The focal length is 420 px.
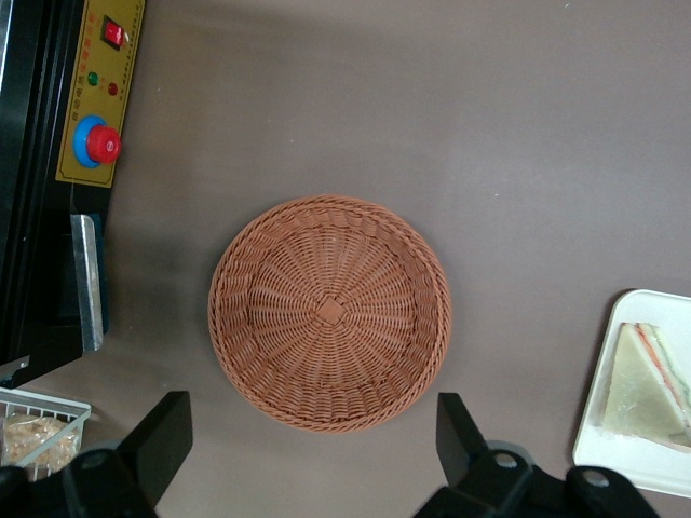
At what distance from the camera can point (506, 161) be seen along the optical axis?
52.1 cm

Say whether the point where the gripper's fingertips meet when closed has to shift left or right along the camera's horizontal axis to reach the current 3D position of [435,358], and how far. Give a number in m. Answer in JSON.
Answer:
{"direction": "right", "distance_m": 0.117}

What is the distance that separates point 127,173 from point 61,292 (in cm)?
17.3

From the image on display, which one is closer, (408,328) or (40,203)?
(40,203)

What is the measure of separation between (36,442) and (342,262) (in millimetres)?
468

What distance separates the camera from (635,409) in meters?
0.542

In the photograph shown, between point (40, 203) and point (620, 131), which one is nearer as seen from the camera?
point (40, 203)

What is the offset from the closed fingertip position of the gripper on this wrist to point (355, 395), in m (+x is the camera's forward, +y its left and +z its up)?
(0.379, -0.022, -0.117)

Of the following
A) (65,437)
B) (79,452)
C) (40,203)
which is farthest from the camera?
(79,452)

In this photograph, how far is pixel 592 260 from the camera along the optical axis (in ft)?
1.741

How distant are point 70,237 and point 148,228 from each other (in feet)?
0.329

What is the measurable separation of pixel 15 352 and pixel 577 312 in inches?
25.46

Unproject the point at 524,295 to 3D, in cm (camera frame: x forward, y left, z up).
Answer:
(54.1, -22.8, -3.9)

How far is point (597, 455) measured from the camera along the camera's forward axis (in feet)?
1.833

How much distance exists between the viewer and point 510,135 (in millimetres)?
517

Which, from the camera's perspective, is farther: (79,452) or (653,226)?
(79,452)

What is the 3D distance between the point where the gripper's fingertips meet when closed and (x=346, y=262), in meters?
0.377

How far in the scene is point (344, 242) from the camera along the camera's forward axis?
53.2cm

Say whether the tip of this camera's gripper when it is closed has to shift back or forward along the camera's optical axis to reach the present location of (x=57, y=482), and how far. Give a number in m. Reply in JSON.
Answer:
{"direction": "back", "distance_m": 0.063}

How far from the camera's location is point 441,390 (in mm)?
563

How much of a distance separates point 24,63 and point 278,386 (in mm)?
436

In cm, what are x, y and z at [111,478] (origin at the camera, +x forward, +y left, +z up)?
(9.7, 5.5, -5.0)

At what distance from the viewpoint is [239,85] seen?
0.527 m

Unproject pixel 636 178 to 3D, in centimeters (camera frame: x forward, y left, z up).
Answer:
(51.6, -35.7, 10.7)

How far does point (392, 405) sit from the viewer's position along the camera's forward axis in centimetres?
51.3

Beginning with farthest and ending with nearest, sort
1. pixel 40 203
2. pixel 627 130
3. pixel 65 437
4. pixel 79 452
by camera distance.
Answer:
pixel 79 452, pixel 65 437, pixel 627 130, pixel 40 203

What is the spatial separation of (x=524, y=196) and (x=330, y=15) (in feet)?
1.077
